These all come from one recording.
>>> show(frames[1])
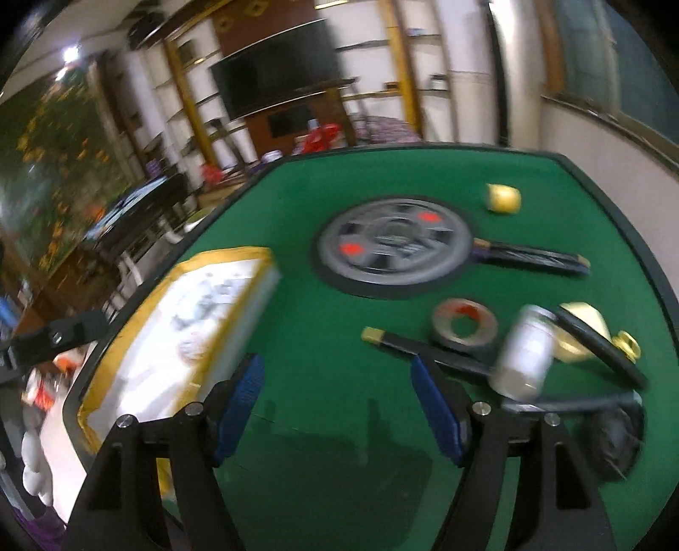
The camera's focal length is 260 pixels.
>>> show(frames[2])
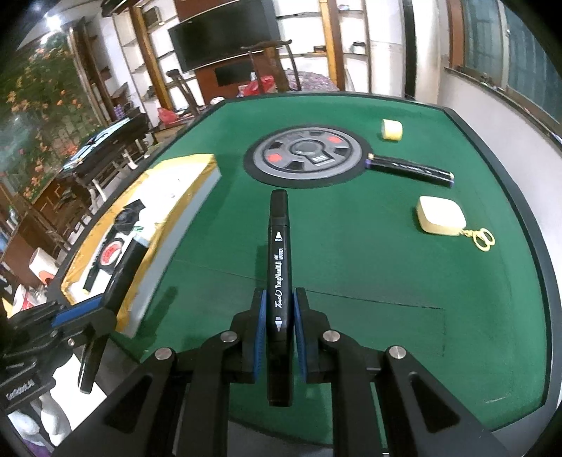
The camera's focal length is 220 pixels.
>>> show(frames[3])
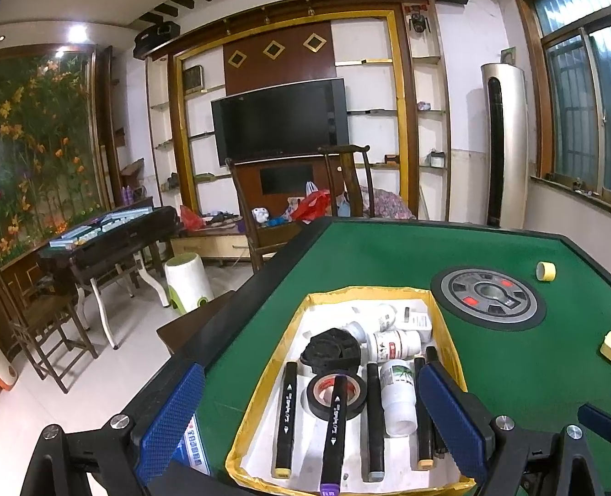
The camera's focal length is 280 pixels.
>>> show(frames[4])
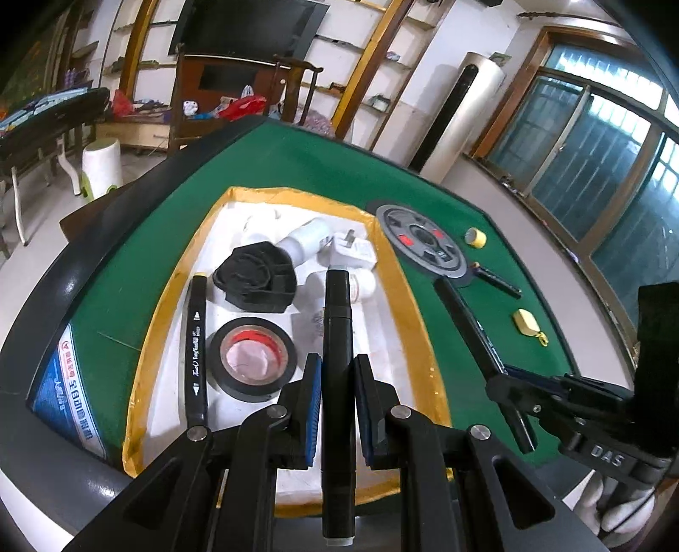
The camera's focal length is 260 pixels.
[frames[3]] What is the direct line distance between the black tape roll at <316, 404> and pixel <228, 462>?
10.5 cm
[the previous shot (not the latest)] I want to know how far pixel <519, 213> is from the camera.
167.1 cm
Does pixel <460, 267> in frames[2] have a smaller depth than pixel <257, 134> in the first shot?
yes
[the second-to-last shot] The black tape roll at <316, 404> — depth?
23.6 cm
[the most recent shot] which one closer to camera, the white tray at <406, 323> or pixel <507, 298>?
the white tray at <406, 323>
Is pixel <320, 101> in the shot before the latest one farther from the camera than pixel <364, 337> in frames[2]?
yes
